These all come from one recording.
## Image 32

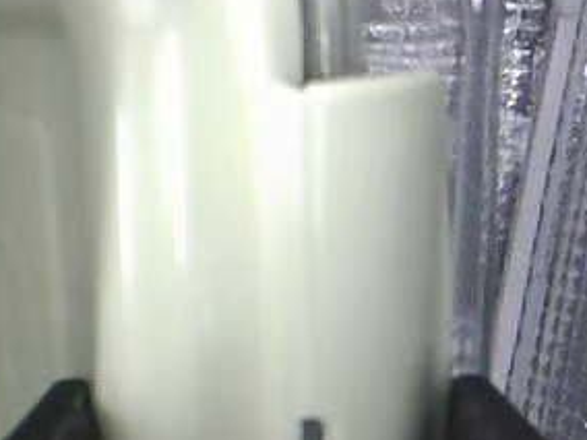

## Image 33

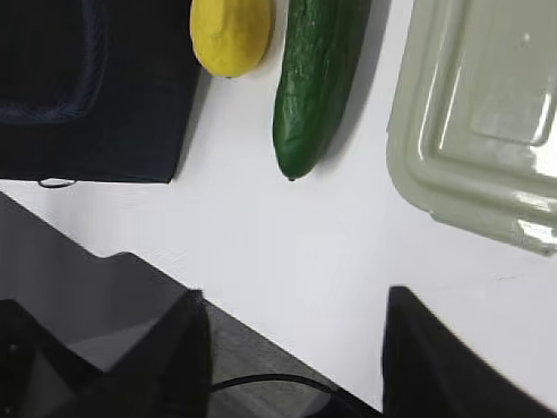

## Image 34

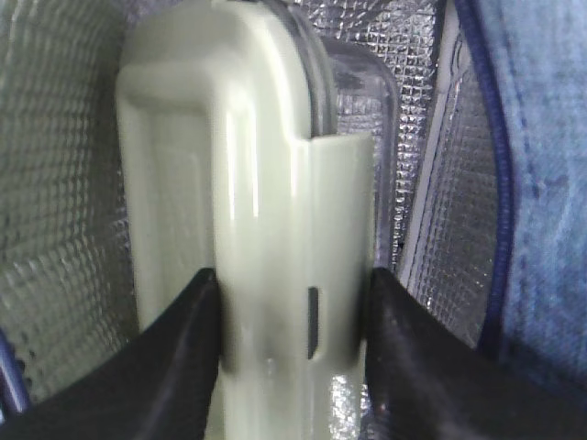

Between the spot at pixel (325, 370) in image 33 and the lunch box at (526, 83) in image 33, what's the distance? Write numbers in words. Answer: twenty-two centimetres
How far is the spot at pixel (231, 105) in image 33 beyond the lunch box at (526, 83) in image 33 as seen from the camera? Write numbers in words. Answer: nineteen centimetres
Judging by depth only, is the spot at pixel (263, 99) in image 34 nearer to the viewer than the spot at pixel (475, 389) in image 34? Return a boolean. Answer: false
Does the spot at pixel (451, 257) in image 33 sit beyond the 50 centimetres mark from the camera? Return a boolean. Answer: false
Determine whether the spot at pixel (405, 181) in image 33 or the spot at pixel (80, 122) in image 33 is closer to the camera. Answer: the spot at pixel (405, 181) in image 33
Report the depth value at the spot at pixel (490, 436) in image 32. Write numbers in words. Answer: ten centimetres
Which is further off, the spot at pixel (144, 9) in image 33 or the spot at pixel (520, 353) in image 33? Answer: the spot at pixel (144, 9) in image 33
